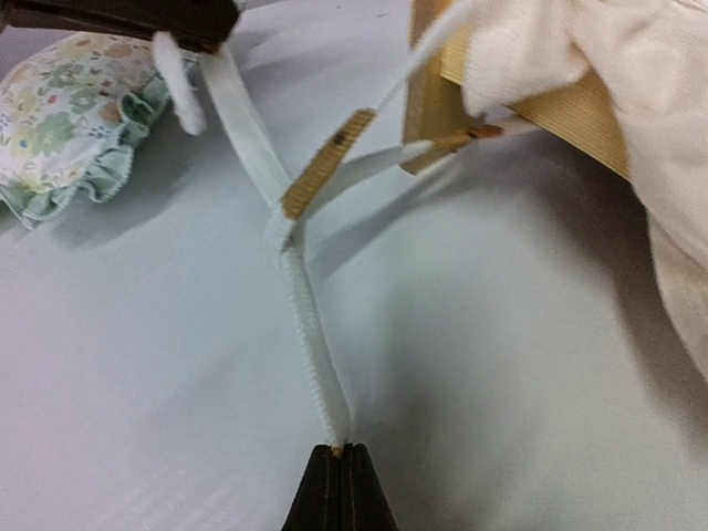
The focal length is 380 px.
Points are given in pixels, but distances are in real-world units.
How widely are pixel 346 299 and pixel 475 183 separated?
9.1 cm

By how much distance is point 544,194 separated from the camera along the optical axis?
171 millimetres

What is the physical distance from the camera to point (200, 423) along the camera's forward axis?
105 millimetres

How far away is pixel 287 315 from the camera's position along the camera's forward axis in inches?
5.12

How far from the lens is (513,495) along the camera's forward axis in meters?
0.09

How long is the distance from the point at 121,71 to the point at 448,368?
20.1 cm

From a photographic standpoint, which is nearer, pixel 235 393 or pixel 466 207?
pixel 235 393

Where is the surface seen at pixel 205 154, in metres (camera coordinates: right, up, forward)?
(-0.076, 0.060, 0.189)

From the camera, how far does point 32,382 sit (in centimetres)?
10.8

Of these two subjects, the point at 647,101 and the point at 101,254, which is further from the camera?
the point at 101,254

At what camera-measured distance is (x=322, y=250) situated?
0.15m

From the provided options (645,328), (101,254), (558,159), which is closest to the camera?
(645,328)

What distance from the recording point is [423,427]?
0.11 meters

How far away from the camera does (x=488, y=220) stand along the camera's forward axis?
159 mm

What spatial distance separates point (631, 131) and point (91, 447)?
186 mm

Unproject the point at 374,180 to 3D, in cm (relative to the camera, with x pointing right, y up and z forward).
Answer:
(1.3, 4.0, 17.4)

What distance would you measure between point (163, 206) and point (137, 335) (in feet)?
0.23
